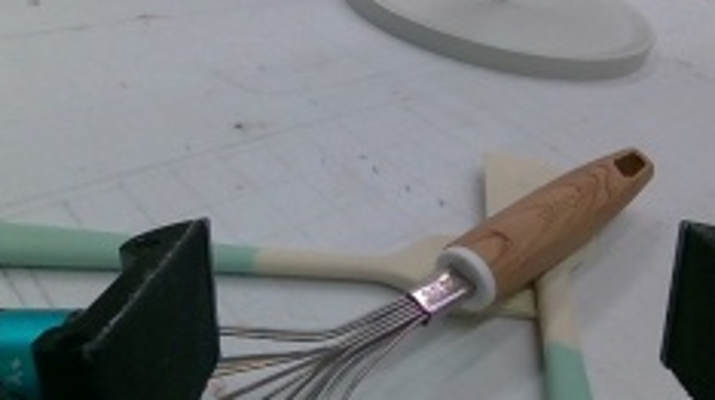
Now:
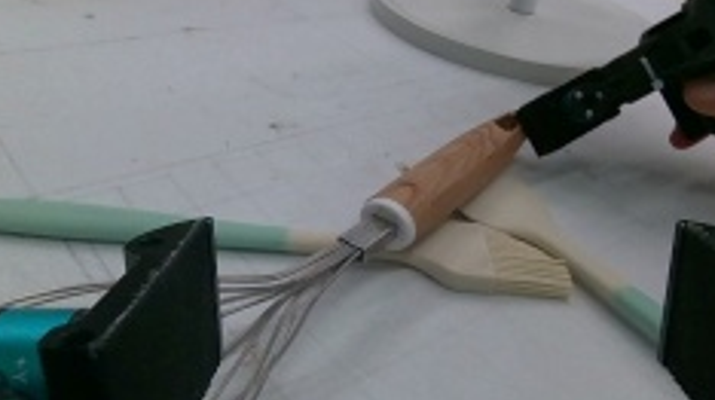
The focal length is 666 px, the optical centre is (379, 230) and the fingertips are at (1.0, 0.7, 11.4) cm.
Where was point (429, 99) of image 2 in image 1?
[406, 93]
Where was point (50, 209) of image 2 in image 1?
out of view
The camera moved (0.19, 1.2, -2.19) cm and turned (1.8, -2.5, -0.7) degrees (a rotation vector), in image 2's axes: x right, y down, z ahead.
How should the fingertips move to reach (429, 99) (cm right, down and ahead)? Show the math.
Match in image 1: (406, 93)
Lens distortion: small
Corrected for the turn = (406, 93) rotated by (-1.8, 2.5, 0.7) degrees = (436, 115)
Parallax in y = 115 - 99 = 16 px
Pixels from centre = 115 - 230 = -115 px
Depth = (focal length * move down - pixels from centre * move ahead) / parallax = (666 * 1.2 - (-115) * (-2.19)) / 16 = (799.2 - 251.85) / 16 = 547.35 / 16 = 34.2 cm
Right of the camera = (x - centre x) * depth / focal length = (429 - 379) * 34.2 / 666 = 2.6 cm
Down from the camera = (y - centre y) * depth / focal length = (99 - 230) * 34.2 / 666 = -6.7 cm
Offset = (right, down, depth) - fingertips = (2.6, -6.7, 34.2) - (1.0, 0.7, 11.4) = (1.6, -7.4, 22.8) cm
Between the fingers? no
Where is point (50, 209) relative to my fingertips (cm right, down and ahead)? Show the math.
Match in image 1: out of view, so can't triangulate
Depth by eye ≈ 21.6 cm
Right of the camera = (x - centre x) * depth / focal length = (50 - 379) * 21.6 / 666 = -10.7 cm
Down from the camera = (y - centre y) * depth / focal length = (209 - 230) * 21.6 / 666 = -0.7 cm
Offset = (right, down, depth) - fingertips = (-10.7, -0.7, 21.6) - (1.0, 0.7, 11.4) = (-11.7, -1.4, 10.2) cm
Between the fingers? no
